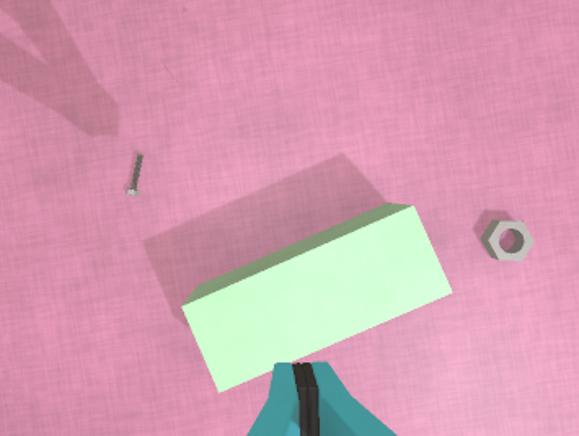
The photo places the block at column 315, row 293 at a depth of 23 centimetres.
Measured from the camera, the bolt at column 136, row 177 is 27 centimetres away.
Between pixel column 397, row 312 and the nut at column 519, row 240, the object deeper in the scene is the nut at column 519, row 240.
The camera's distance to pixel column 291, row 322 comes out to 23 centimetres.
